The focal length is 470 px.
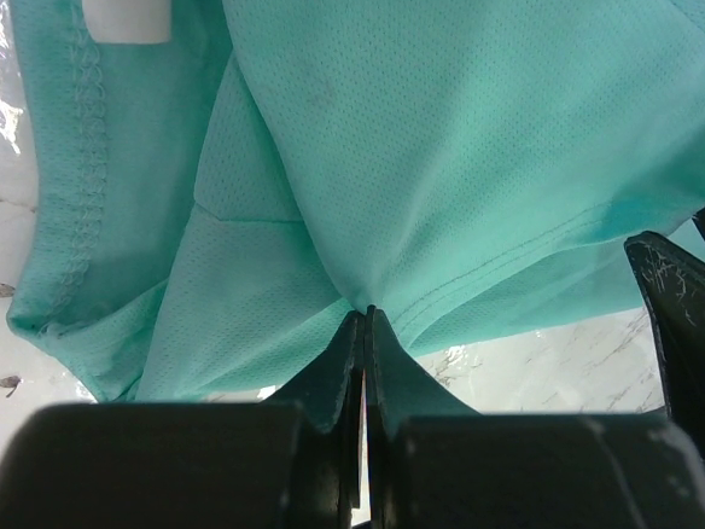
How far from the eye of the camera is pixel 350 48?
0.345 ft

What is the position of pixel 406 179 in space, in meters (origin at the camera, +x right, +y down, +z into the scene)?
(0.014, -0.023, 0.127)

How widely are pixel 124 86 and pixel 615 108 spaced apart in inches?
5.12

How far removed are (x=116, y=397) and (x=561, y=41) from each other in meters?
0.159

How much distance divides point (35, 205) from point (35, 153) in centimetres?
1.3

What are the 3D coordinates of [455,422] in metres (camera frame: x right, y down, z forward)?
(0.007, 0.011, 0.033)

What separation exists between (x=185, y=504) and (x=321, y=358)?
7.4 centimetres

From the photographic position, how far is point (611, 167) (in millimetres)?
154

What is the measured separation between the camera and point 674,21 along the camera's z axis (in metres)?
0.123

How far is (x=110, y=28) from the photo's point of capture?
0.288 feet

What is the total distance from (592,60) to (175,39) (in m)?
0.103

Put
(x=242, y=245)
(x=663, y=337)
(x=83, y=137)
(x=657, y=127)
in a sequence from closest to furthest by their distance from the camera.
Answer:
(x=83, y=137) → (x=242, y=245) → (x=657, y=127) → (x=663, y=337)

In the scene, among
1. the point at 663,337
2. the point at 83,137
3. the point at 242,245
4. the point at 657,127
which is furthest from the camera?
the point at 663,337

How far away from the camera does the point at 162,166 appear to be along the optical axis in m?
0.113

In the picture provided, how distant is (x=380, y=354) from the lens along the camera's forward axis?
0.104 meters

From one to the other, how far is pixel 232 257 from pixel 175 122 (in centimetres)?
3.5

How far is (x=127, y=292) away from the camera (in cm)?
12.7

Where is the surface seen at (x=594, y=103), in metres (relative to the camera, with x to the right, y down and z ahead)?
(0.069, -0.046, 0.132)

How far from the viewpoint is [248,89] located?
0.346 feet

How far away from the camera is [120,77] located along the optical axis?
9.8 cm

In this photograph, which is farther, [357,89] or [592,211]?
[592,211]

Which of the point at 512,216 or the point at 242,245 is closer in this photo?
the point at 242,245
